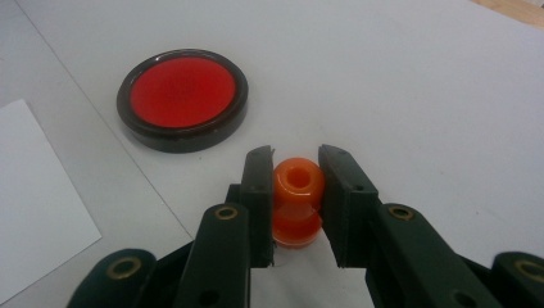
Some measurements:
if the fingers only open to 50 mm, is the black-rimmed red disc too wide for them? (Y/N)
Y.

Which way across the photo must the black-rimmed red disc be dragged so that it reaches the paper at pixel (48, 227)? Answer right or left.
Left.

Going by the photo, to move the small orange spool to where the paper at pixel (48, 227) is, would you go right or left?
Left.

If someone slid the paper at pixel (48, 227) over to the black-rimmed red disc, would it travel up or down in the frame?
Up.

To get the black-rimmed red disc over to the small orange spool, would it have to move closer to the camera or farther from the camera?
Closer.

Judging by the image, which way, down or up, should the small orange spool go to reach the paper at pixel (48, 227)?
Down.

